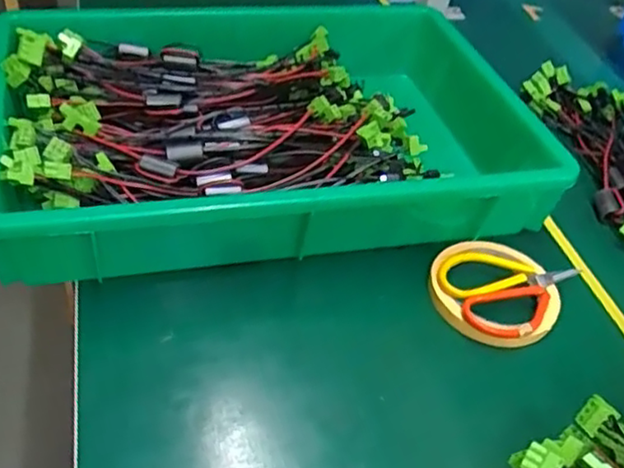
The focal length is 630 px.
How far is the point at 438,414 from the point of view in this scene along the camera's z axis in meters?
0.415

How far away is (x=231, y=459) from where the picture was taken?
0.369 meters

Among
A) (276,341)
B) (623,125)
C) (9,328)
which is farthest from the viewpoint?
(9,328)

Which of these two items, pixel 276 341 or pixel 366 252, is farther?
pixel 366 252

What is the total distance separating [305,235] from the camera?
47.3cm

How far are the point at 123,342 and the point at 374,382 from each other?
174mm

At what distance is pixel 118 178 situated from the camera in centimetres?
45.6

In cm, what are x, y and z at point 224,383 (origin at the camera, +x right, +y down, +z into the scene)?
(-5.8, 9.9, 40.9)

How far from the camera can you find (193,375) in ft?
1.349

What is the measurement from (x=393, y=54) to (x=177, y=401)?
0.477 metres

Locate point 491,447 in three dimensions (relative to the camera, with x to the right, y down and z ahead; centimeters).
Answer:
(11.6, 13.8, 41.0)

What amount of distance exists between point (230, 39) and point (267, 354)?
16.00 inches

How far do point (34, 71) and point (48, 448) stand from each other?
127.2 cm

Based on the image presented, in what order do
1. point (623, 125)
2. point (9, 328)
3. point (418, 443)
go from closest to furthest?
point (418, 443)
point (623, 125)
point (9, 328)

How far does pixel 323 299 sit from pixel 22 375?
1.271 m

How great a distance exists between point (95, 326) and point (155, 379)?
66 millimetres

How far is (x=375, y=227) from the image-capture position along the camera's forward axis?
1.613ft

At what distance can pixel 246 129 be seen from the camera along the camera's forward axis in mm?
524

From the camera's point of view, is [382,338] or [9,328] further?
[9,328]

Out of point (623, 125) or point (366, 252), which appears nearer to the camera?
point (366, 252)

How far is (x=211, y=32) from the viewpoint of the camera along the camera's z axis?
67.9 centimetres

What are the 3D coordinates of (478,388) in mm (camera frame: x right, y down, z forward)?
(115, 107, 439)

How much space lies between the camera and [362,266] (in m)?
0.501
